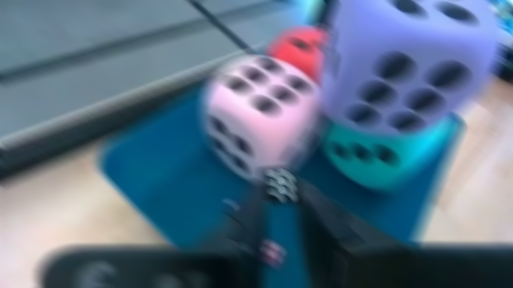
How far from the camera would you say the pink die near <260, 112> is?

~0.181 m

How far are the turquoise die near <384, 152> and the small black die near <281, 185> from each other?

~0.142 m

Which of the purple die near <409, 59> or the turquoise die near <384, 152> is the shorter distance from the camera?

the purple die

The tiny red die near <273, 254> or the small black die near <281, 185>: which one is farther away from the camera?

the tiny red die

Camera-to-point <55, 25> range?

~1.677 m

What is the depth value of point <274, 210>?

~0.226 m

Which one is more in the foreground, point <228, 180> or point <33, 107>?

point <228, 180>

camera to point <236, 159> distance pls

~0.216 m

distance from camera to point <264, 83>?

~0.199 m

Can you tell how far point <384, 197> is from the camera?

~0.246 m

